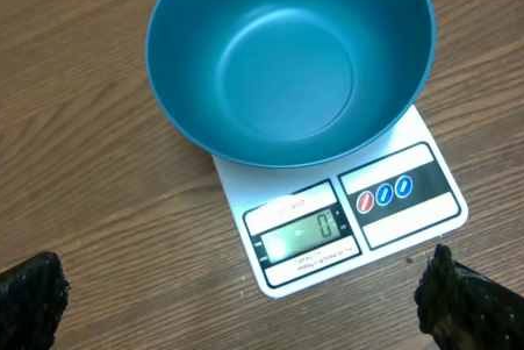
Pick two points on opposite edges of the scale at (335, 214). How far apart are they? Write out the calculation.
Real size: about 15.3 cm
Opposite edges: (238, 230), (442, 156)
Apparent size = sqrt((442 - 238)^2 + (230 - 156)^2) = 217 px
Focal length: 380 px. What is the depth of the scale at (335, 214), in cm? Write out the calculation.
Depth = focal length * real size / apparent size = 380 * 15.3 / 217 = 26.8 cm
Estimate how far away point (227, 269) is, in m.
0.280
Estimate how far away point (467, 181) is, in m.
0.275
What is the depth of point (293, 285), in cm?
25.7
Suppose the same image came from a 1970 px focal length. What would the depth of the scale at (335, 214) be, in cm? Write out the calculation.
Depth = focal length * real size / apparent size = 1970 * 15.3 / 217 = 138.9 cm
